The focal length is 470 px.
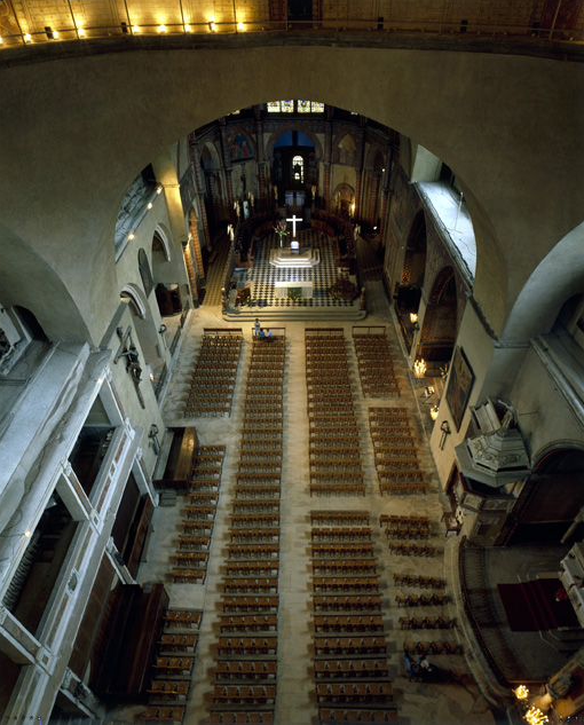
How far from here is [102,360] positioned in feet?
35.8

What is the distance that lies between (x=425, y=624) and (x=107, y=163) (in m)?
13.1

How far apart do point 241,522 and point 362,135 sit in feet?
70.0

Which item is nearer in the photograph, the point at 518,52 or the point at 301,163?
the point at 518,52

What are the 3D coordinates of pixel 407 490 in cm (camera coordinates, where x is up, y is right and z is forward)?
(-407, 365, 1493)

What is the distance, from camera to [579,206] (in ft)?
26.7

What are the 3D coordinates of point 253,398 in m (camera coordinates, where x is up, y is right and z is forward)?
(-1.36, -1.47, 18.06)

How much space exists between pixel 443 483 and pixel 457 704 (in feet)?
19.2

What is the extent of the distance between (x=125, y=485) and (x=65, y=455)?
362 cm

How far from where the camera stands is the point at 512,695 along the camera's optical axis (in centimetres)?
1042

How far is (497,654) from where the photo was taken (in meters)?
11.1

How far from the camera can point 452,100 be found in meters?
9.36

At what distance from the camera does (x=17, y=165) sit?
27.5ft

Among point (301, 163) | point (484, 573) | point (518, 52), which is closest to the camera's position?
point (518, 52)

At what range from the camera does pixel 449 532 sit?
13.6 metres

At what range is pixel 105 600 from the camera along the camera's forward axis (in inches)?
442

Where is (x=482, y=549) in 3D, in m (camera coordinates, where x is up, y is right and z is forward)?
(-5.17, 5.28, 13.05)

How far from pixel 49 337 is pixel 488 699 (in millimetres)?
12922

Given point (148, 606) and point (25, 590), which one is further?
point (148, 606)

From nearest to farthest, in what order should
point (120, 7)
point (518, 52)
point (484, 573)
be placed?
1. point (518, 52)
2. point (120, 7)
3. point (484, 573)

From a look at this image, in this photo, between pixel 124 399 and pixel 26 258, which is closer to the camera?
pixel 26 258

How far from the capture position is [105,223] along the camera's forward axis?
10.5 m

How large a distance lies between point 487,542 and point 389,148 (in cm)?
1804
